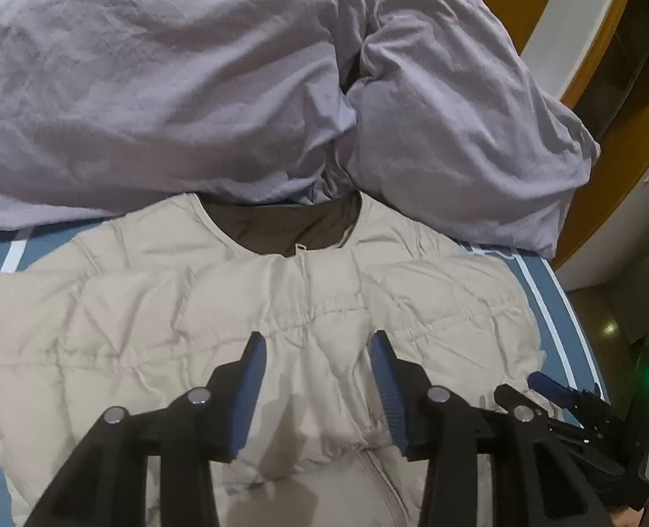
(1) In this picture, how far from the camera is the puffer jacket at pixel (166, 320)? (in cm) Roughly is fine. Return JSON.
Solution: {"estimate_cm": 20}
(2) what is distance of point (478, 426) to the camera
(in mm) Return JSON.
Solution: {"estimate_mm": 63}
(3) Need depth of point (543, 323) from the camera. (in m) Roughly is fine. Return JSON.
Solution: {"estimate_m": 0.40}
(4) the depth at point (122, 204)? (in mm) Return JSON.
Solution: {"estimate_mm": 268}
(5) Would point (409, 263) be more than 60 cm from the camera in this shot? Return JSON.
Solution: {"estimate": false}
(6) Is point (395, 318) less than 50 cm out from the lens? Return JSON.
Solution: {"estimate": true}
